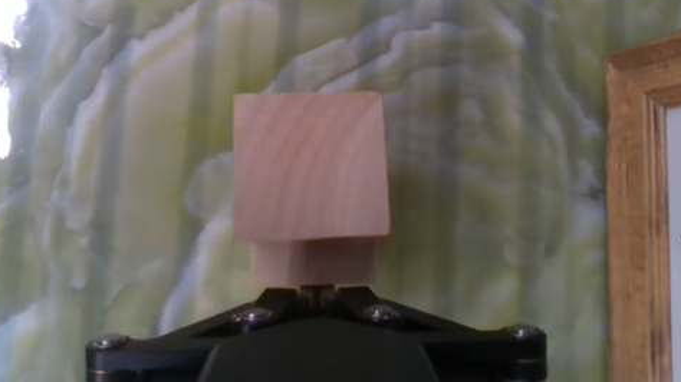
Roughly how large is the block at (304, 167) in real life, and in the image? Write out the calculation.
True size ≈ 3.8 cm
Edges: (235, 168), (386, 166)
Size in the image = √((386 - 235)² + (168 - 166)²) = 151 px
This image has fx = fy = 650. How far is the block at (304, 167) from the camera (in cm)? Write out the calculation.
Distance = focal length × true size / size in the image = 650 × 3.8 / 151 = 16.4 cm
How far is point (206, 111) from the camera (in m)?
0.310
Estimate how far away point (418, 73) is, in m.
0.315
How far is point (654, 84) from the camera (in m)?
0.284
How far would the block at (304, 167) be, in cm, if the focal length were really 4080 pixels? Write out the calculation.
Distance = focal length × true size / size in the image = 4080 × 3.8 / 151 = 102.7 cm
